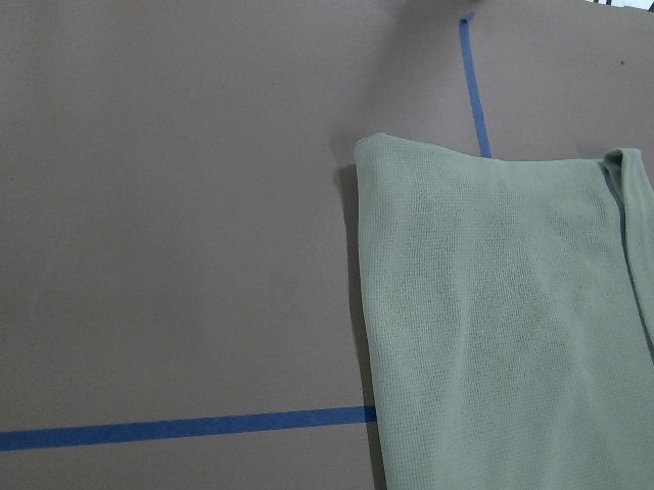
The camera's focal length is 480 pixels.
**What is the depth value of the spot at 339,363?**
31.8 centimetres

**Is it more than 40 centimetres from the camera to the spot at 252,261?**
no

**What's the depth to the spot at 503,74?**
44.3 centimetres

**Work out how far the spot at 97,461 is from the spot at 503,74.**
44.4 centimetres

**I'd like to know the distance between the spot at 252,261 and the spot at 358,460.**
14.6 centimetres

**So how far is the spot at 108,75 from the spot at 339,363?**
26.4 centimetres

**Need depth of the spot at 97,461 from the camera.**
26.6 centimetres

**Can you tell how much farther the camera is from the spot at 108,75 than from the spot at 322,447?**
4.7 centimetres

